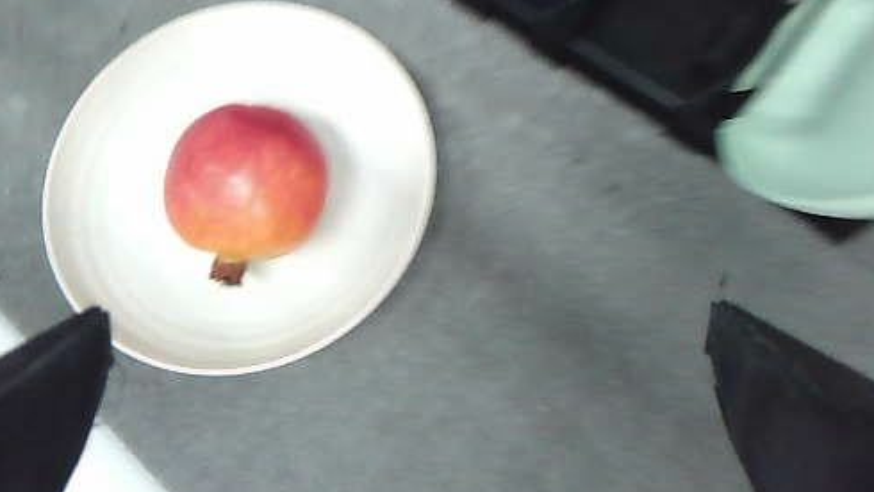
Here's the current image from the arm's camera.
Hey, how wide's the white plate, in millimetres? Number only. 202
